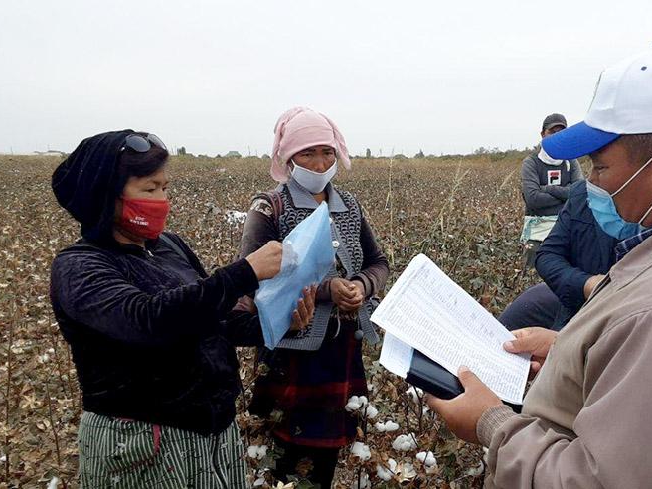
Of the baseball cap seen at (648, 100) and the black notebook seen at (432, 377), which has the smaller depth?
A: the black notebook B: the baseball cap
B
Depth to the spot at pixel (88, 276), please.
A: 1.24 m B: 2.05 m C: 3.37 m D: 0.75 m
A
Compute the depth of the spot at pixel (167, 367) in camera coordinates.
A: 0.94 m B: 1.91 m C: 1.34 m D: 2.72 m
C
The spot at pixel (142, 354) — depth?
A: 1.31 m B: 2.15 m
A
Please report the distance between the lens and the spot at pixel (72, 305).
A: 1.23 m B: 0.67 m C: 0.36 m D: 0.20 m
A
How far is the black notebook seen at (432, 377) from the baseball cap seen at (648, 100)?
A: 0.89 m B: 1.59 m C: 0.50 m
C
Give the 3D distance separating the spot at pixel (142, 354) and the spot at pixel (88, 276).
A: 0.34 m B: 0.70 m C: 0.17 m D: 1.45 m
C
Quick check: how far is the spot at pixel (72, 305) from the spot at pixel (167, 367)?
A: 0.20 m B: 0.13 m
A
